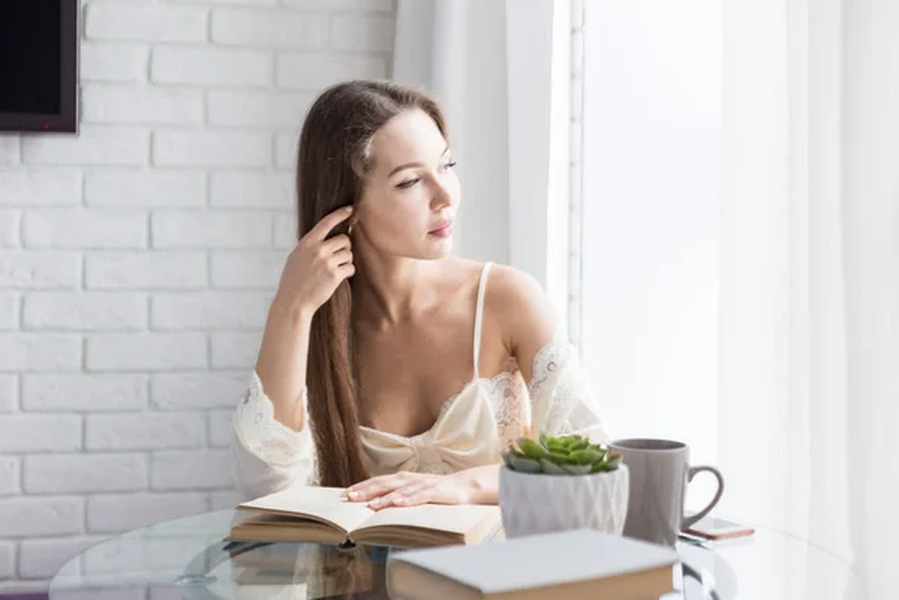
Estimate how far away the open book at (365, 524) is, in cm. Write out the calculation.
Edges: (239, 512), (501, 520)
True size ≈ 27.1 cm
Apparent size = sqrt((501 - 239)^2 + (520 - 512)^2) = 262 px
Focal length ≈ 1100 px
Distance from the camera = focal length * true size / apparent size = 1100 * 27.1 / 262 = 113.8 cm
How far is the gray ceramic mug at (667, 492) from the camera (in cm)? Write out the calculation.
Edges: (609, 446), (721, 495)
True size ≈ 11.5 cm
Apparent size = sqrt((721 - 609)^2 + (495 - 446)^2) = 122 px
Distance from the camera = focal length * true size / apparent size = 1100 * 11.5 / 122 = 103.7 cm
